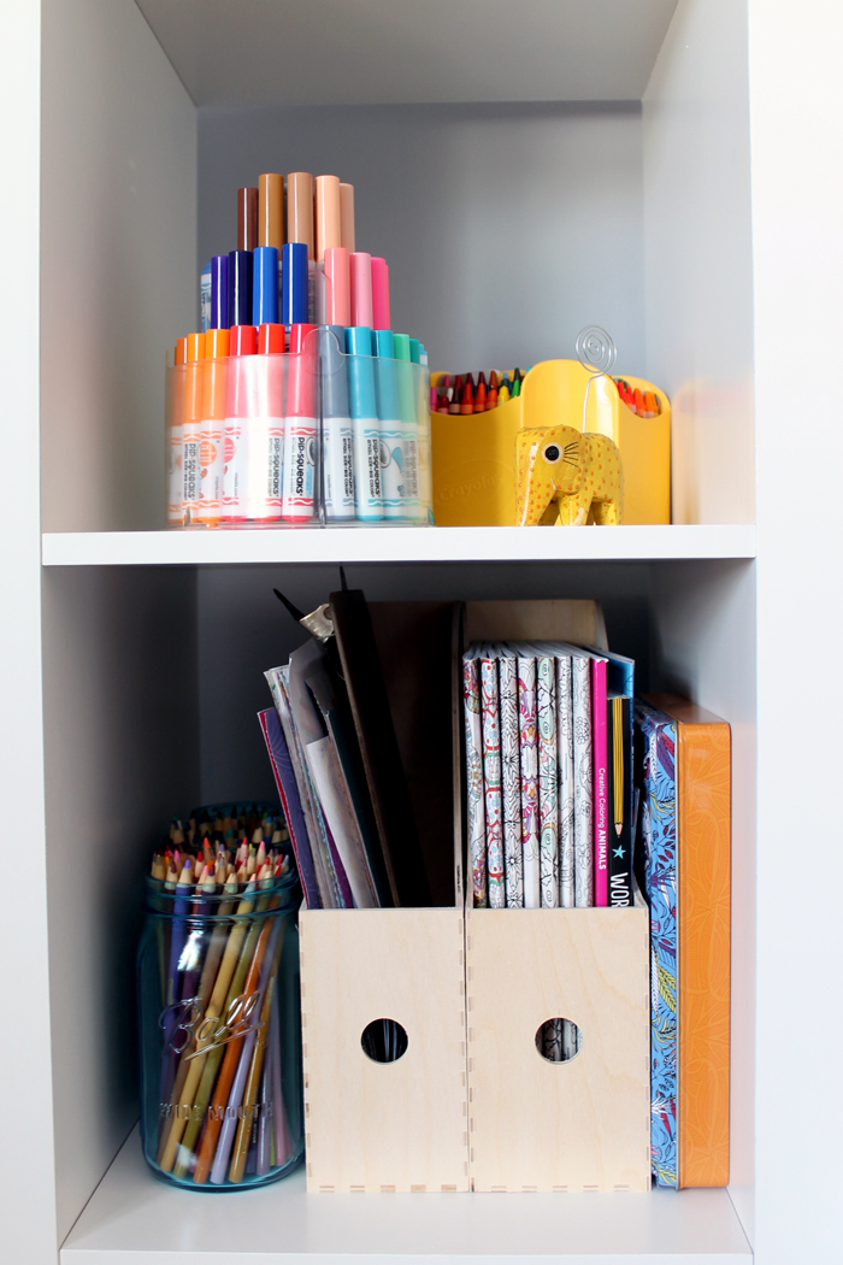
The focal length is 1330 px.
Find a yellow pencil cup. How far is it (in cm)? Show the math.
Location: (540, 406)
Opposite edges: (434, 464), (668, 429)
Apparent span = sqrt((668 - 434)^2 + (464 - 429)^2) = 237 px
Physical span: about 14.6 cm
Distance from the camera = focal length * physical span / apparent span = 1330 * 14.6 / 237 = 81.9 cm
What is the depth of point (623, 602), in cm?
95.5
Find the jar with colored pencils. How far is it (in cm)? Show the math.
Location: (222, 1021)
Opposite edges: (219, 857), (222, 1188)
Apparent span = sqrt((222 - 219)^2 + (1188 - 857)^2) = 331 px
Physical span: about 18.0 cm
Distance from the camera = focal length * physical span / apparent span = 1330 * 18.0 / 331 = 72.3 cm
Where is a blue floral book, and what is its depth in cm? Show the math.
Location: (661, 928)
Opposite edges: (649, 707), (665, 1186)
Apparent span = sqrt((665 - 649)^2 + (1186 - 707)^2) = 479 px
Physical span: about 25.1 cm
Distance from the camera = focal length * physical span / apparent span = 1330 * 25.1 / 479 = 69.7 cm
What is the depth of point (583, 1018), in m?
0.694
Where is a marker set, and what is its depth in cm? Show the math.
Location: (296, 377)
Opposite edges: (296, 172), (299, 524)
Apparent span = sqrt((299 - 296)^2 + (524 - 172)^2) = 352 px
Physical span: about 18.6 cm
Distance from the camera = focal length * physical span / apparent span = 1330 * 18.6 / 352 = 70.3 cm
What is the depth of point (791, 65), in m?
0.628
